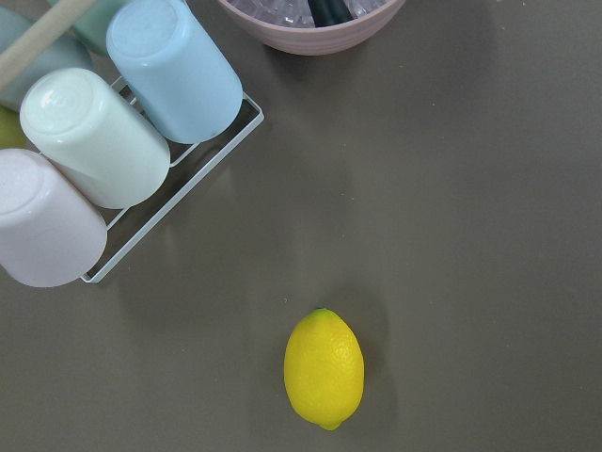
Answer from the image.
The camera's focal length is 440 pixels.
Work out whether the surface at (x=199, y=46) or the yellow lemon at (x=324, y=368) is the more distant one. The yellow lemon at (x=324, y=368) is the farther one.
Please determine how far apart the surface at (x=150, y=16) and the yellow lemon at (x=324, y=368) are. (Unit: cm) They're about 26.9 cm apart.
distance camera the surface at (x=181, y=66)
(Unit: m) Close to 0.275 m.
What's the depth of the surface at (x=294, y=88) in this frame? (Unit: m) The depth is 0.428 m.
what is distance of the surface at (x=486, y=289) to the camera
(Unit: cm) 38.4 cm, roughly.
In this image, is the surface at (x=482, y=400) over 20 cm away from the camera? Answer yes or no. Yes
